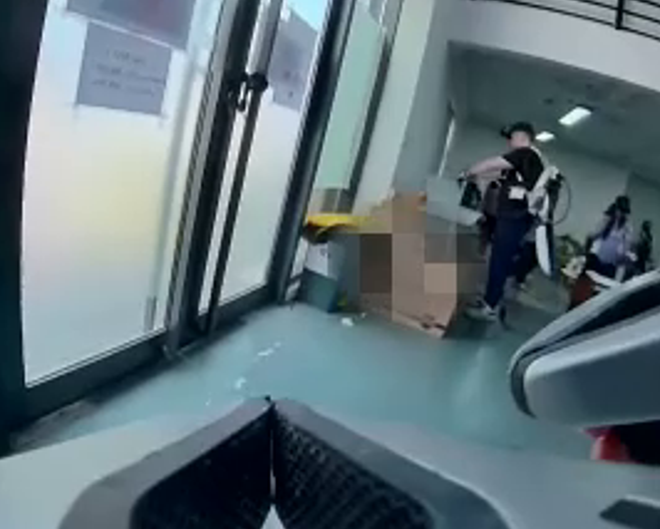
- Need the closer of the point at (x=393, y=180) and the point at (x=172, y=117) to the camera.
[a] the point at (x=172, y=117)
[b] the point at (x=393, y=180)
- [a]
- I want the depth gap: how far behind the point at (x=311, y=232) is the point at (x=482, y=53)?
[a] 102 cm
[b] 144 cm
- [b]
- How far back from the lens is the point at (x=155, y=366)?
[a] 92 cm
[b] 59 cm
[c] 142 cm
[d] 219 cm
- [c]
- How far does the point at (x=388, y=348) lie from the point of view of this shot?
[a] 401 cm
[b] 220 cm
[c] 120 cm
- [b]
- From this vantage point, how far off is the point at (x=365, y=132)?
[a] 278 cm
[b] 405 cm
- [a]
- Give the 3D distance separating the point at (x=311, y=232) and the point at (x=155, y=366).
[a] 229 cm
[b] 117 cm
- [b]
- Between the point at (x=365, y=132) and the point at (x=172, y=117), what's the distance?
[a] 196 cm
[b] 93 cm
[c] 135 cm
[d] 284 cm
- [a]
